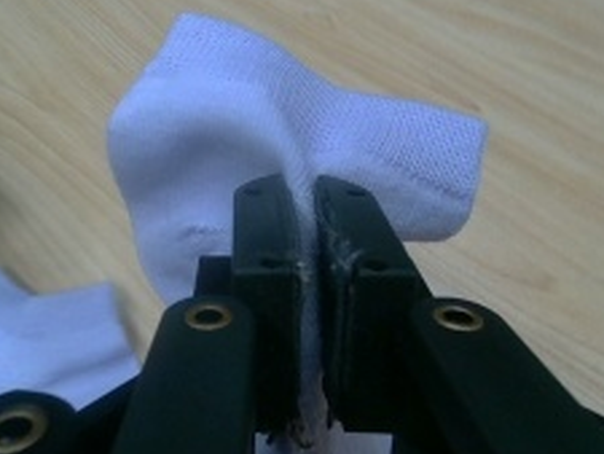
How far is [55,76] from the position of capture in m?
0.300

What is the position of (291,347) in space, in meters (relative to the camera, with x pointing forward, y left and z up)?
(0.079, 0.002, -0.016)

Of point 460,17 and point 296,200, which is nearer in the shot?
point 296,200

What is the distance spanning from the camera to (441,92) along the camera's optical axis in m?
0.293

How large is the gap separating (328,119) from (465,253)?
15.3 centimetres

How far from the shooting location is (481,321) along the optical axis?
0.073 metres

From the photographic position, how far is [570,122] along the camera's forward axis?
0.283m

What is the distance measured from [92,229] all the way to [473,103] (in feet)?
0.619

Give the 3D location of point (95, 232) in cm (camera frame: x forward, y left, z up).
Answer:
(24.4, 8.9, -0.2)

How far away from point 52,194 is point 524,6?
272 mm

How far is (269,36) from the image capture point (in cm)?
31.9

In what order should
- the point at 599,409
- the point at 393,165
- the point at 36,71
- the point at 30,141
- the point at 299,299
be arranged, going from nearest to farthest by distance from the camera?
1. the point at 299,299
2. the point at 393,165
3. the point at 599,409
4. the point at 30,141
5. the point at 36,71

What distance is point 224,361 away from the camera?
0.063m

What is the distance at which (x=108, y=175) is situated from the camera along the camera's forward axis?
0.262 metres

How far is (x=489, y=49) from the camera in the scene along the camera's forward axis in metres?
0.312

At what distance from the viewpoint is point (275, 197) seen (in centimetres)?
9.0

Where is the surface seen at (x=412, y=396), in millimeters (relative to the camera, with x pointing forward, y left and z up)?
(75, -13, -21)

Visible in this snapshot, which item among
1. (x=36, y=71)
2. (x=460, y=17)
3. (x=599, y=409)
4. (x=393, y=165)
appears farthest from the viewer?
(x=460, y=17)

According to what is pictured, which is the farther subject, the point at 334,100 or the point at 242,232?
the point at 334,100

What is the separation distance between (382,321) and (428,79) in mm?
244

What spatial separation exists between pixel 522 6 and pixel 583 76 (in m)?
0.060

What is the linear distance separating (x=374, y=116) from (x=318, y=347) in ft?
0.131

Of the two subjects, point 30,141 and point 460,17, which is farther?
point 460,17
